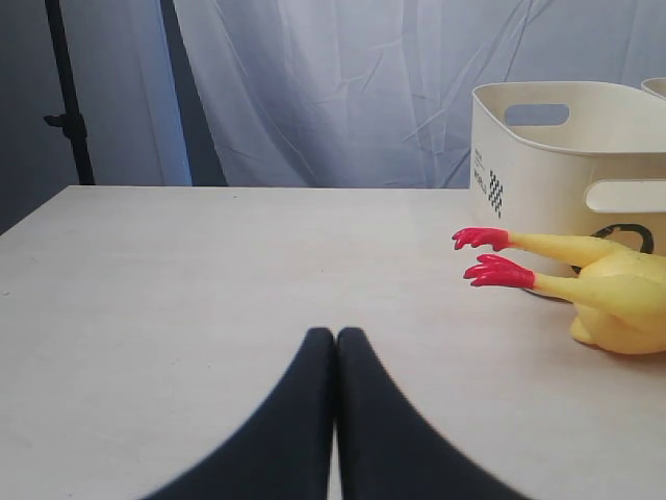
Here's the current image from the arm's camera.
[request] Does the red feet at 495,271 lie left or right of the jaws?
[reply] right
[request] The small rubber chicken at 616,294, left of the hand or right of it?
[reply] right
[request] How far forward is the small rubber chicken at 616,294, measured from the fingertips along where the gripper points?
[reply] ~21.2 centimetres
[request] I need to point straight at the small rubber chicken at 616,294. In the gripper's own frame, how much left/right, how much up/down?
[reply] 19.2 centimetres right, 9.4 centimetres down
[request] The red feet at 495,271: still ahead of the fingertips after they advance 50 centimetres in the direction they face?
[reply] no
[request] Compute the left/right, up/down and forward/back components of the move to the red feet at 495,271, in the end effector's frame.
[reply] 11.1 centimetres right, 8.1 centimetres down, 21.9 centimetres forward
